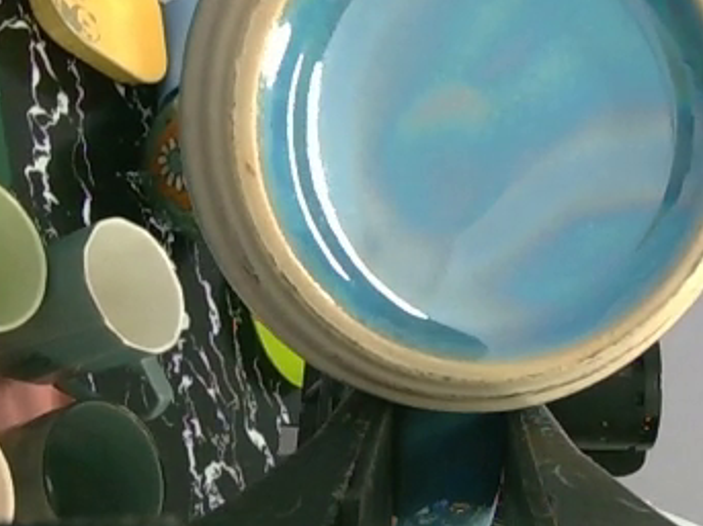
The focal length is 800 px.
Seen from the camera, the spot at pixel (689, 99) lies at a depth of 10.9 centimeters.
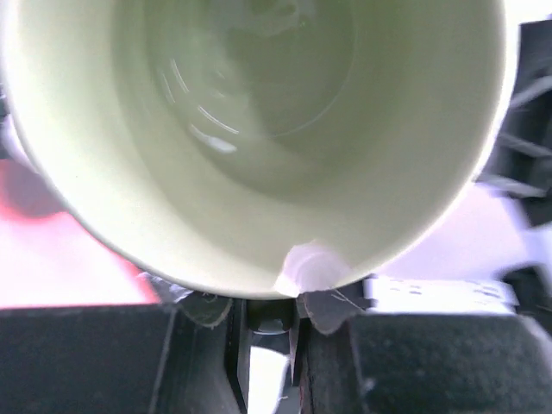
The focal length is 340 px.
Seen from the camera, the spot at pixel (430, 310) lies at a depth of 46.8 centimeters.
